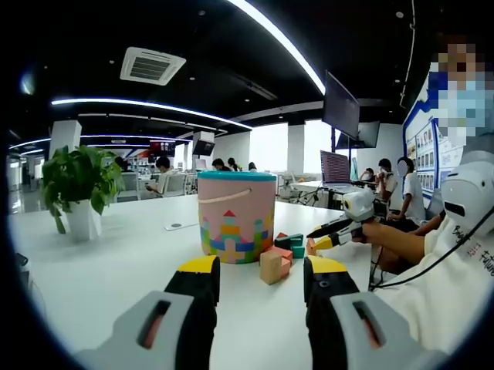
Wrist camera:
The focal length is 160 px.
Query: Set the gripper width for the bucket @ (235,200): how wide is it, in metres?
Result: 0.172
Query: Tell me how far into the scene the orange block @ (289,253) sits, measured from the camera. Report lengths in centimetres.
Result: 33.7
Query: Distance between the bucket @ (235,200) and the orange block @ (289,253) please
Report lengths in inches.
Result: 6.6
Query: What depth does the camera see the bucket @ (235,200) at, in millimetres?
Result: 321
